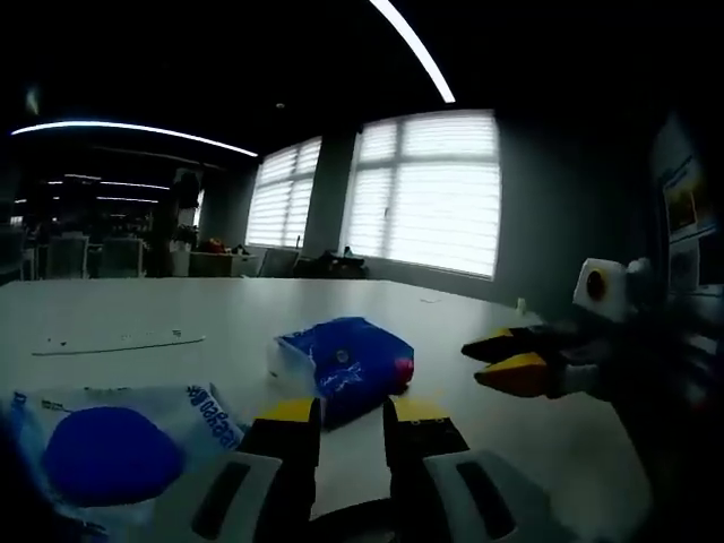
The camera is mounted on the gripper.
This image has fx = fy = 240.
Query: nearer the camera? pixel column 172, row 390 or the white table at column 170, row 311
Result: pixel column 172, row 390
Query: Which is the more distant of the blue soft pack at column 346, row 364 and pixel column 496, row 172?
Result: pixel column 496, row 172
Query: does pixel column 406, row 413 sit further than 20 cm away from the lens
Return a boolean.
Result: false
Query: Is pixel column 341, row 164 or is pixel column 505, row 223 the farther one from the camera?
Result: pixel column 341, row 164
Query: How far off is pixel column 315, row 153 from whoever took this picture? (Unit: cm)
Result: 330
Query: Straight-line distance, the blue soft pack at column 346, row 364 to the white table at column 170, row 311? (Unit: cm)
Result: 38
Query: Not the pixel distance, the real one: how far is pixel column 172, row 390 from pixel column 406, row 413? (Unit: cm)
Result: 18
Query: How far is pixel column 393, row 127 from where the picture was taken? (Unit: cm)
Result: 246
